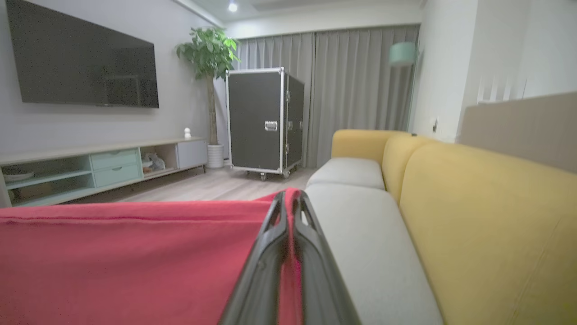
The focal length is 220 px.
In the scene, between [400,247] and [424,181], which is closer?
[400,247]

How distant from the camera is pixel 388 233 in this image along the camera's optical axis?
85.4cm

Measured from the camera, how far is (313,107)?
11.494 feet

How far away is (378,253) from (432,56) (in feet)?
7.73

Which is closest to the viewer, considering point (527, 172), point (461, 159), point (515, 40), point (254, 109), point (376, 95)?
point (527, 172)

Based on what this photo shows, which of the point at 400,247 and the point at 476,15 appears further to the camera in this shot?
the point at 476,15

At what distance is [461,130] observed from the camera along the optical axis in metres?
1.37

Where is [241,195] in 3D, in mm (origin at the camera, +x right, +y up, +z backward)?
(-489, -152, -2288)

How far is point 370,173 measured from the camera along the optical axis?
1864mm

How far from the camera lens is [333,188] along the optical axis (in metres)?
1.36

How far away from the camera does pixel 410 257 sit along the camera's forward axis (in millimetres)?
715

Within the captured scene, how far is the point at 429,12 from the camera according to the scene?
2383mm

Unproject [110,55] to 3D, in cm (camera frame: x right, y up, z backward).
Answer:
(-169.4, 118.6, -203.1)

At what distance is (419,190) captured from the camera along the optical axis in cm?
97.3

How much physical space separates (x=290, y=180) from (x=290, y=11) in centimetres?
254.5

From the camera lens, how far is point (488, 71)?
4.118 ft

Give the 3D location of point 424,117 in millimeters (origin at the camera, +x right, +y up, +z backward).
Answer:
(1376, 640, -2223)

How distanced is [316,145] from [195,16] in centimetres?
254.7

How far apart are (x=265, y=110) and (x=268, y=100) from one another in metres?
0.11

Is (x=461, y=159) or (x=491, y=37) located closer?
(x=461, y=159)

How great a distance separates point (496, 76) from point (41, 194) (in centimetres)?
324.2

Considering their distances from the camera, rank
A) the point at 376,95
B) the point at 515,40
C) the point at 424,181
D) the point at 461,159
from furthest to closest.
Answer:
the point at 376,95 > the point at 515,40 > the point at 424,181 > the point at 461,159

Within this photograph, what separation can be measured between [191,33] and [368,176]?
2.97m
